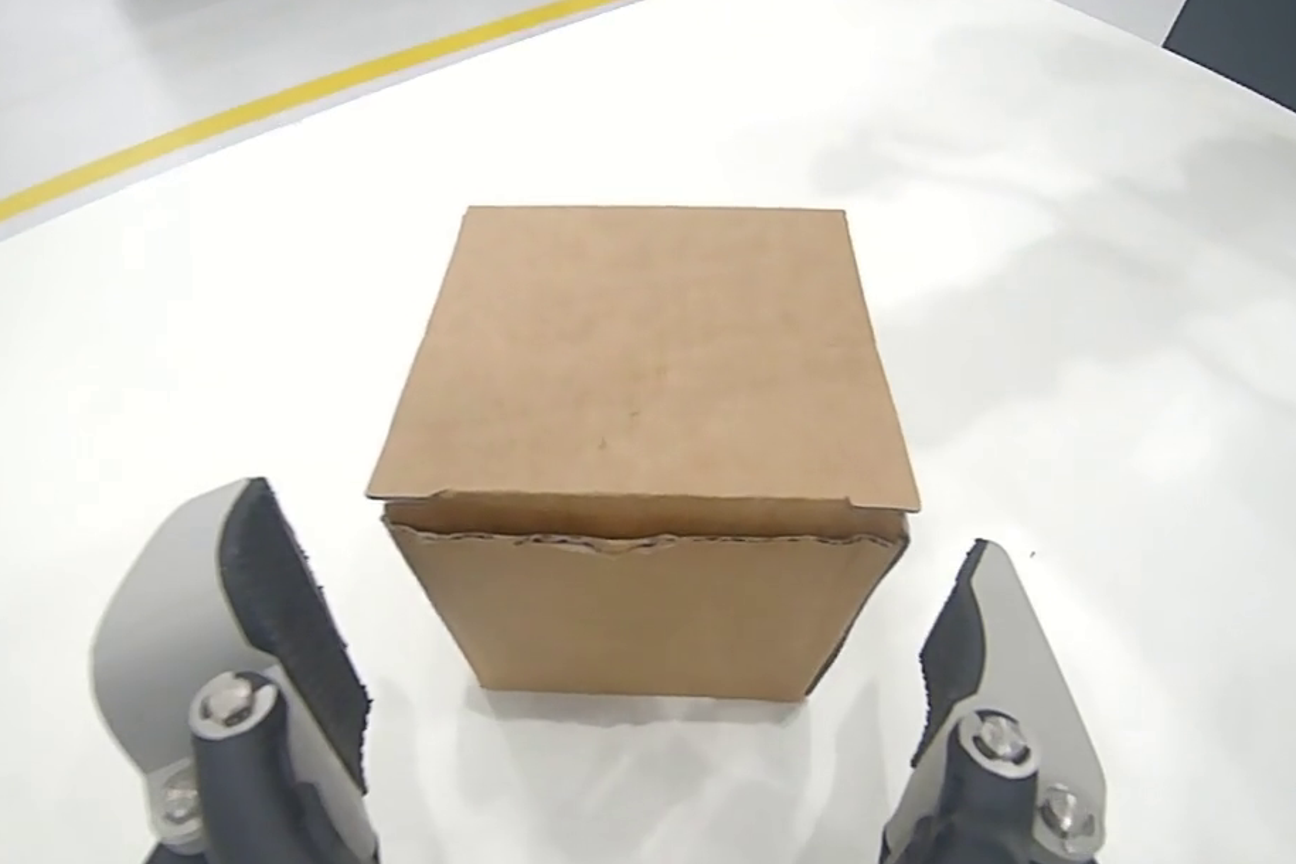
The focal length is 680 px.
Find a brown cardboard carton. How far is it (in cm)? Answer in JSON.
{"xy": [646, 475], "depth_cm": 9.8}
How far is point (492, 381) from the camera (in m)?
0.112
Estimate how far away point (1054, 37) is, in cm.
34.7
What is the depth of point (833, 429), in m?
0.104
